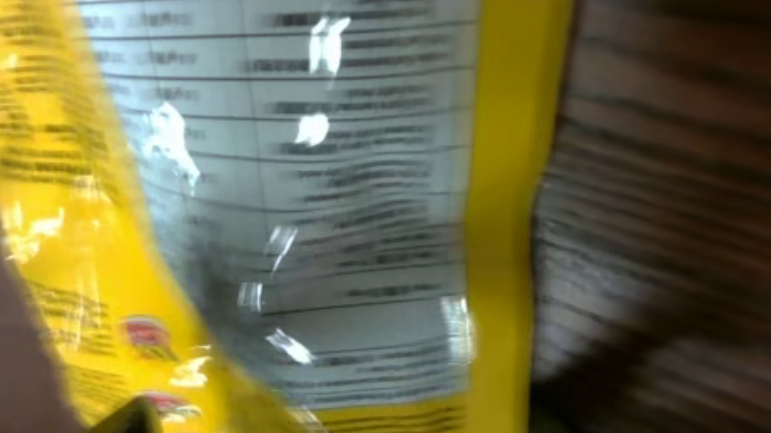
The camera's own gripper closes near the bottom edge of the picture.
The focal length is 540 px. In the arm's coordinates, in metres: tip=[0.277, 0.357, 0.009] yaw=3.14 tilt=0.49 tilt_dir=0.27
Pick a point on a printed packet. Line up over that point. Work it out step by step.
Printed packet: at (243, 106)
Spot straight below the gripper: (339, 421)
Error right in the picture ≈ -0.014 m
Error up in the picture ≈ 0.056 m
Picture right, in the arm's axes = (cos(yaw), sin(yaw)) = (cos(3.14), sin(3.14)) = (-1.000, 0.002)
Picture up, in the arm's axes = (-sin(yaw), cos(yaw)) = (-0.002, -1.000)
Move = error right × picture right + error up × picture up = -0.014 × (-1.000, 0.002) + 0.056 × (-0.002, -1.000) = (0.014, -0.056) m
Goal = tip + move = (0.277, 0.357) + (0.014, -0.056) = (0.291, 0.301) m
Length of the move = √(0.014² + (-0.056)²) = 0.058 m
Lined up before moving (within 0.02 m)? 0.058 ≥ 0.02, so no
